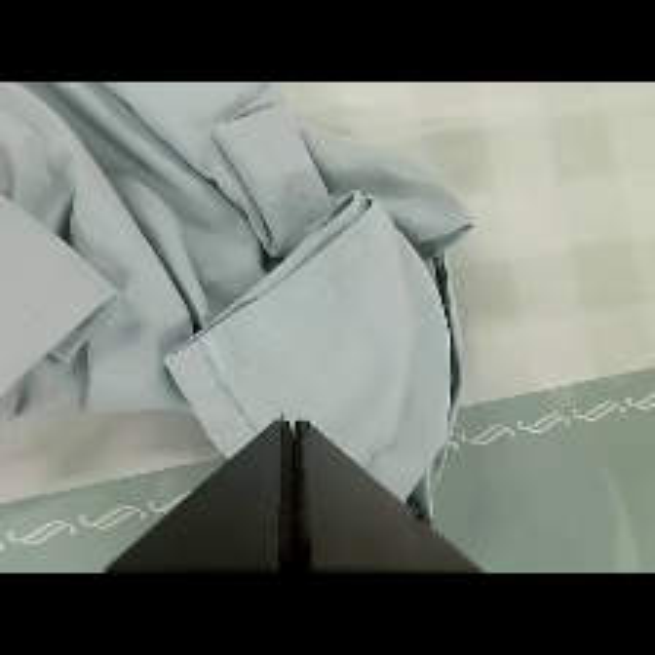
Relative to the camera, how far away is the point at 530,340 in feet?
1.33

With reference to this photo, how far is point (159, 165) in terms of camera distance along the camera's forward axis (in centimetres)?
37.3

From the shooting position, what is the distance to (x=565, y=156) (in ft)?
1.36

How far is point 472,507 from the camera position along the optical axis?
392 millimetres

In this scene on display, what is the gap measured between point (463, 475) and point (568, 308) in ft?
0.38

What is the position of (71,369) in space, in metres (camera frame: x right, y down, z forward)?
(-0.118, 0.016, 0.356)

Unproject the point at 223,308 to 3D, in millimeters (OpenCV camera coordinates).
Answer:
(-43, -16, 373)

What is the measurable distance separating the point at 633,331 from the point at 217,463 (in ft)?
0.83

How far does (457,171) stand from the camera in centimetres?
40.2

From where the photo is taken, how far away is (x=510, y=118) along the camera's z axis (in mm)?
409

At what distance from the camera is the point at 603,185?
417 millimetres

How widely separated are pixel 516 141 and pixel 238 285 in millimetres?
183

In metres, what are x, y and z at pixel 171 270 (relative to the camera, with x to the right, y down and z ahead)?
(-0.070, -0.036, 0.369)

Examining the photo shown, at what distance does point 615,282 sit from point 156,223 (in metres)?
0.27

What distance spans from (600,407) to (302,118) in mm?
239

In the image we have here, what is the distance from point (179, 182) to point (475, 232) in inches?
6.59

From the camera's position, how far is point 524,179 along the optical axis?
408 mm

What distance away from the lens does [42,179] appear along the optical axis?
0.35 m
